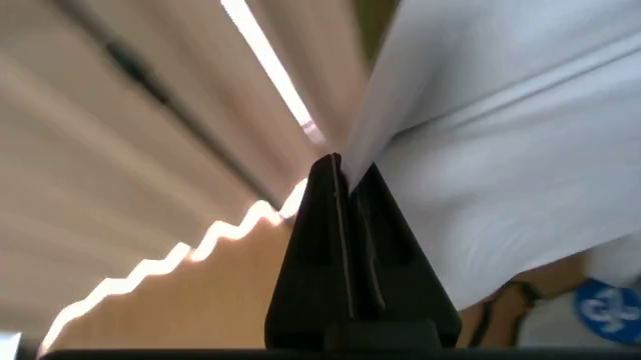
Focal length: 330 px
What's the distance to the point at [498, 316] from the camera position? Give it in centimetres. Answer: Roughly 81.7 cm.
